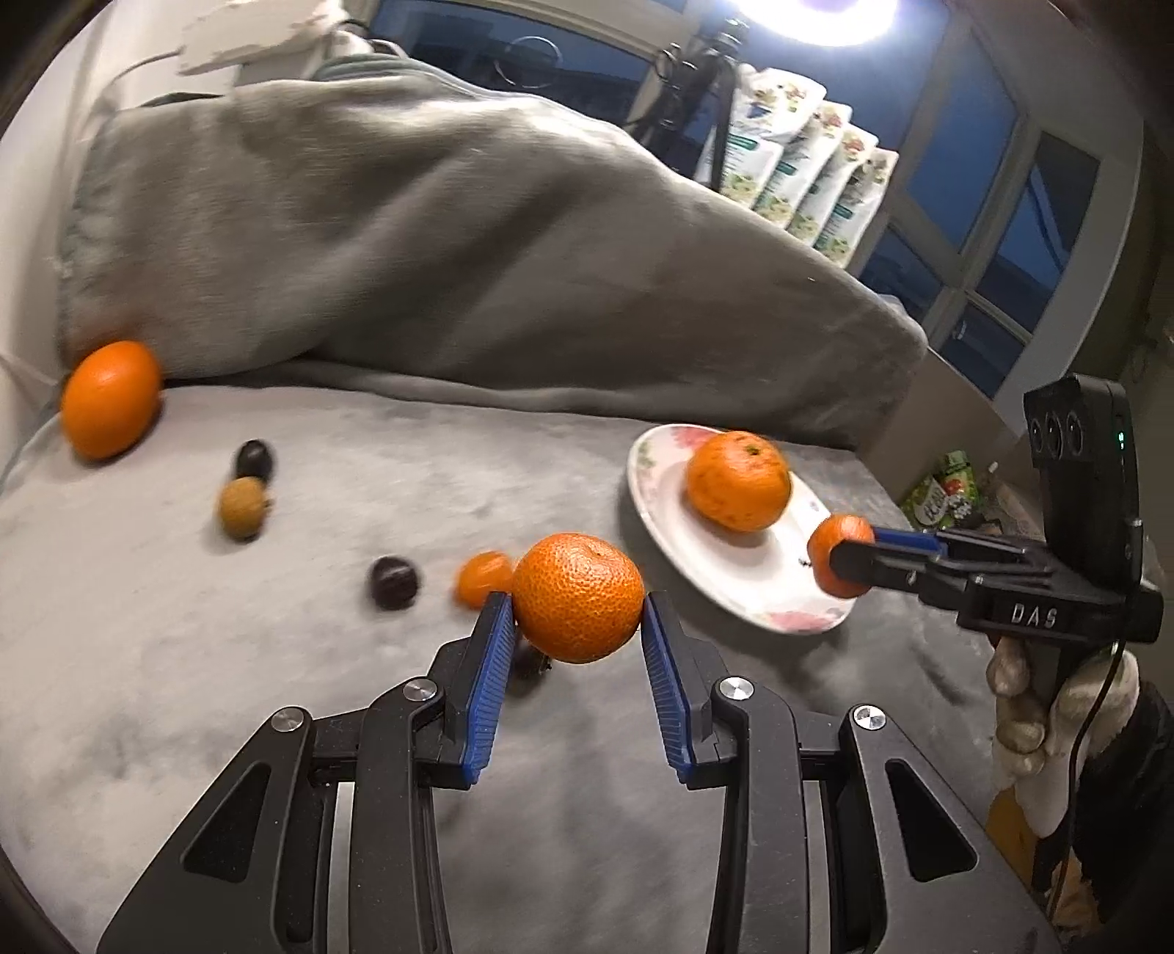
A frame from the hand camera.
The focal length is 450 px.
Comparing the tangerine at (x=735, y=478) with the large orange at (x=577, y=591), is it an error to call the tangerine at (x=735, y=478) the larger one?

no

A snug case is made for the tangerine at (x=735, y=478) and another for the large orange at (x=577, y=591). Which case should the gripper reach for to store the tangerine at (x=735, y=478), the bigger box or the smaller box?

the bigger box

